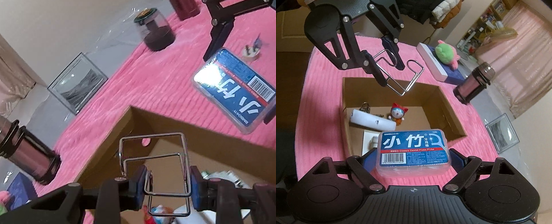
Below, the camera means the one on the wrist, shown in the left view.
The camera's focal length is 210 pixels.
Of the case near (237,91) and the open cardboard box near (231,147), the lower depth value goes to the case.
The direct distance between the thermos near (22,149) and the case near (237,91) works out to 642 millimetres.
Of the small plug near (252,50) and the thermos near (22,149), the more remote from the camera is the thermos.
The z-distance from the camera to pixel (44,26) is 1217 millimetres.
Seen from the camera, pixel (25,49) lies at a depth of 1175 millimetres.
Along the camera's viewing axis, pixel (245,22) is 628 millimetres out.
The direct distance between the open cardboard box near (231,147) and the small plug near (252,50) works out to 344 millimetres.
The camera is separated from pixel (152,43) by 800 millimetres.
